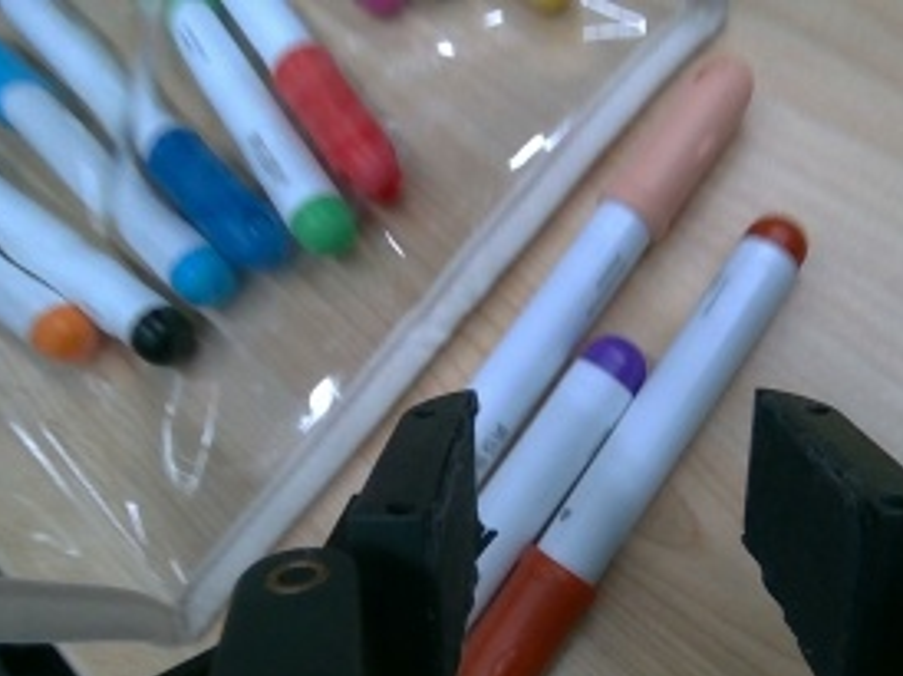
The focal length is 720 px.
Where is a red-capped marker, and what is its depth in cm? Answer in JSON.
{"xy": [542, 601], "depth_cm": 14.2}
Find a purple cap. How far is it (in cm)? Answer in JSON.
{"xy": [608, 354], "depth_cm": 15.3}
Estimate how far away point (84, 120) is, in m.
0.193
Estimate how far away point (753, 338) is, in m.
0.153
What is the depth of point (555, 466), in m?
0.149
